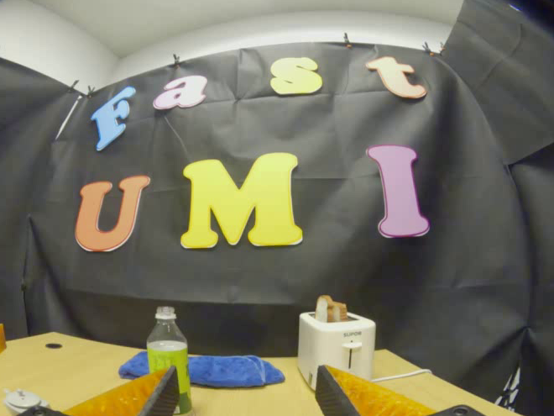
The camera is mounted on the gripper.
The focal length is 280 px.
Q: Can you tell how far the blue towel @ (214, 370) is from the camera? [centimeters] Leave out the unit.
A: 48.4
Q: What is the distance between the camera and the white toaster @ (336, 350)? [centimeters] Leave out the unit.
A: 39.2
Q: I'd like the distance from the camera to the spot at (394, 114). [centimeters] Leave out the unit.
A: 82.6
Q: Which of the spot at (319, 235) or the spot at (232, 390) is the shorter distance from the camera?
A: spot at (232, 390)
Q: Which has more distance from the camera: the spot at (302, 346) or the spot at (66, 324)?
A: spot at (66, 324)
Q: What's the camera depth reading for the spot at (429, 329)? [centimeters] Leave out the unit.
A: 56.9
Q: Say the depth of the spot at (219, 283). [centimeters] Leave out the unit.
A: 67.8
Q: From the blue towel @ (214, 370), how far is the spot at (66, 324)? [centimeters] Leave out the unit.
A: 68.1
